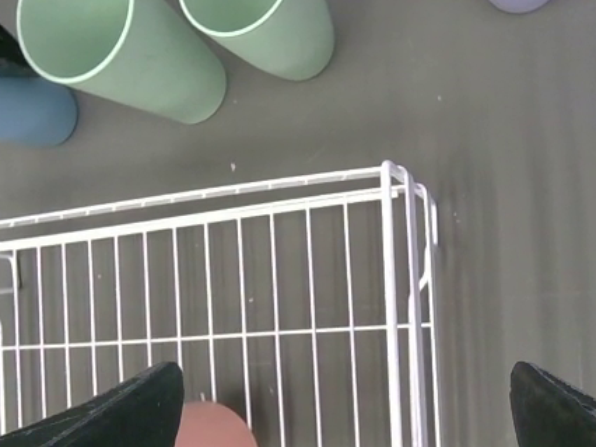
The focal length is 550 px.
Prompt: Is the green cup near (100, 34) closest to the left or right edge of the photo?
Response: left

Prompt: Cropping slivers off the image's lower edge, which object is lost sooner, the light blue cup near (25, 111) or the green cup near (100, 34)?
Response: the light blue cup

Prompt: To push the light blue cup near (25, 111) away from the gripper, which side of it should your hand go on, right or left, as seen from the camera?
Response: right

